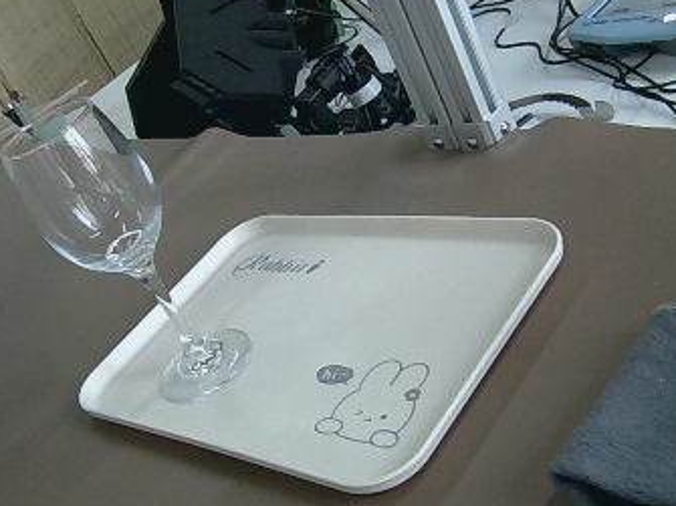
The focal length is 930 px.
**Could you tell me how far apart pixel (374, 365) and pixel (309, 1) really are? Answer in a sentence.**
A straight line from pixel (374, 365) to pixel (309, 1) would be 90.2 cm long.

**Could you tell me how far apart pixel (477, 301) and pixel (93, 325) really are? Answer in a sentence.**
A straight line from pixel (477, 301) to pixel (93, 325) would be 35.2 cm long.

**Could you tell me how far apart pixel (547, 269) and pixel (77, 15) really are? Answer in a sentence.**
A straight line from pixel (547, 269) to pixel (77, 15) would be 208.6 cm long.

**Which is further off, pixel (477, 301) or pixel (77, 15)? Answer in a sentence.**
When pixel (477, 301) and pixel (77, 15) are compared by camera distance, the farther is pixel (77, 15).

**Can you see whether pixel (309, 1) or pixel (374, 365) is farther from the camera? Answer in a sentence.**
Of pixel (309, 1) and pixel (374, 365), the one sitting further away is pixel (309, 1).

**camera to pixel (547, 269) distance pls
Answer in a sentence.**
Pixel (547, 269) appears at a camera distance of 54.8 cm.

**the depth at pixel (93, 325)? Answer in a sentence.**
Pixel (93, 325) sits 76.7 cm from the camera.

